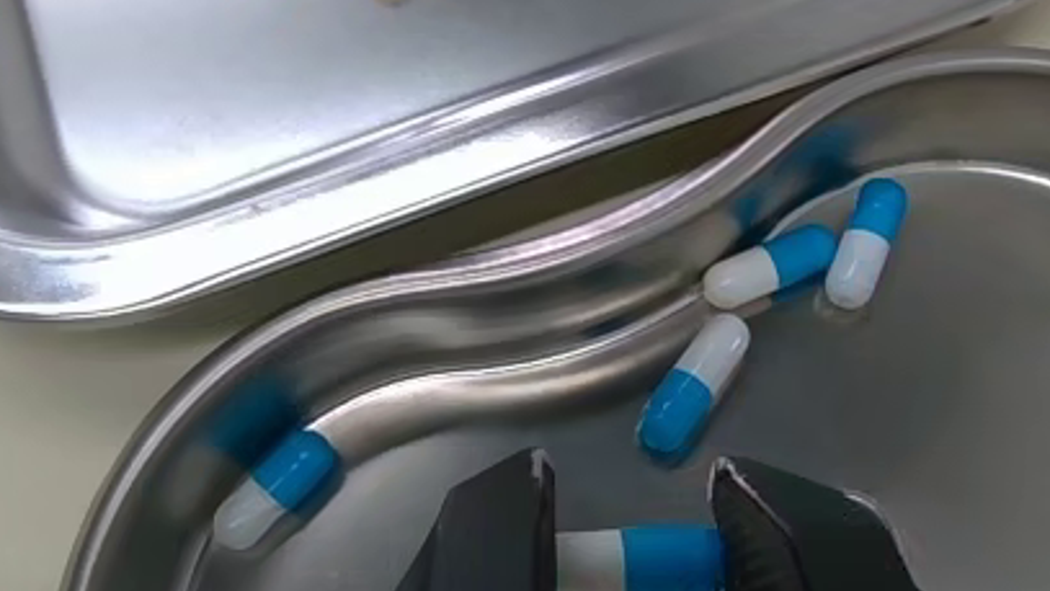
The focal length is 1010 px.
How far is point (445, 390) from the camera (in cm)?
14.9
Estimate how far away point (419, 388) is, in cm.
14.9
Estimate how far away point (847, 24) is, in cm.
14.3
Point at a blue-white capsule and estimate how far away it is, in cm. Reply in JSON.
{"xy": [878, 212], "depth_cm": 14.9}
